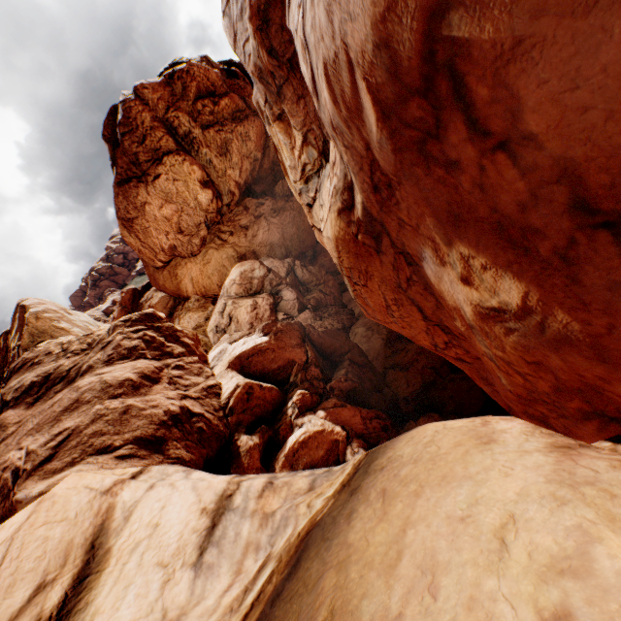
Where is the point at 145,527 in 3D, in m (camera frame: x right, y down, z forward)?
(-1.90, 2.49, 3.56)

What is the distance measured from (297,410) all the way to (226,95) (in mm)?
29515

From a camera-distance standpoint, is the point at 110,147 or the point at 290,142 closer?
the point at 290,142

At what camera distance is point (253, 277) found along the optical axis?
32.9 metres

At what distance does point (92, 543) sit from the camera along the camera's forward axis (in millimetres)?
3545

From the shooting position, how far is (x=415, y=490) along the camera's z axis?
226 centimetres

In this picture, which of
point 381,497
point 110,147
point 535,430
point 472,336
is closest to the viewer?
point 381,497

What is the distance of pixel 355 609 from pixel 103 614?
2.73 metres

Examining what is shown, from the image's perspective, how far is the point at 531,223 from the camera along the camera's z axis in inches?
169

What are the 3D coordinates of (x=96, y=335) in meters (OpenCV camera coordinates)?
(-14.92, 1.73, 21.66)

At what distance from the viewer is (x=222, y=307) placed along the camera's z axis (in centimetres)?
3142

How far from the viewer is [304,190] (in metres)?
15.9

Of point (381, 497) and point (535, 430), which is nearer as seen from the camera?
point (381, 497)

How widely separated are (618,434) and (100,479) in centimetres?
836

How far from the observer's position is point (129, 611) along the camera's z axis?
2783mm

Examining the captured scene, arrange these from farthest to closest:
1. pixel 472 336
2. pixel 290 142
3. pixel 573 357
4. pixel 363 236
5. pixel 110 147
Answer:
pixel 110 147 > pixel 290 142 > pixel 363 236 > pixel 472 336 > pixel 573 357

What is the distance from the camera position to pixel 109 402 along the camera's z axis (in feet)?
51.1

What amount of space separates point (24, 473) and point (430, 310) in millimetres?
17484

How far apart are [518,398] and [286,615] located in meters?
7.51

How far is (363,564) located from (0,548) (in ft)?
14.8

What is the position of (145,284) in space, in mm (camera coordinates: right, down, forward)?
(-26041, -4047, 48875)

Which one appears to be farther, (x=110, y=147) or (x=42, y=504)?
(x=110, y=147)

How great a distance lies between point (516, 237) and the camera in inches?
185
